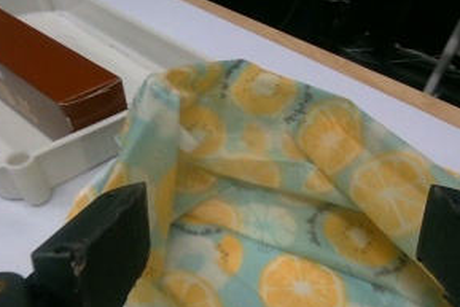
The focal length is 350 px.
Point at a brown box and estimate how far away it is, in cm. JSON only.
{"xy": [62, 93], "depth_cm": 23.0}
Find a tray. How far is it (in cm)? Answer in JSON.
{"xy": [23, 163], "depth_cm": 21.6}
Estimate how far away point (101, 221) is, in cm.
7.2
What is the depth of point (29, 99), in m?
0.252
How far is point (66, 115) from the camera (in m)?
0.227
